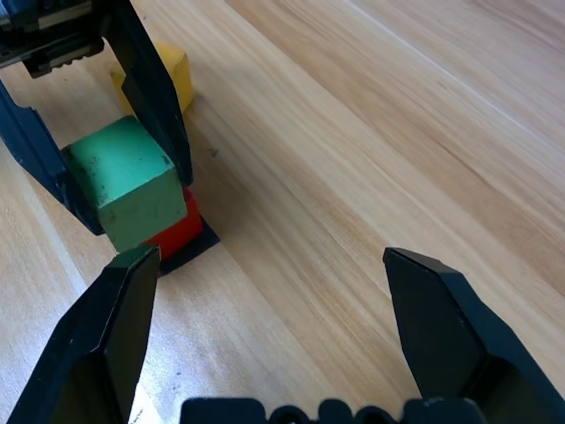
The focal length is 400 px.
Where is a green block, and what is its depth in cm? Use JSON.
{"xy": [127, 177], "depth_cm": 17.5}
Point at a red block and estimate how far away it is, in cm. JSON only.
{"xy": [171, 240], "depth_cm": 23.2}
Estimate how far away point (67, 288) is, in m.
0.234
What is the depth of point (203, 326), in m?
0.220
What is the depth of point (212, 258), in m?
0.241
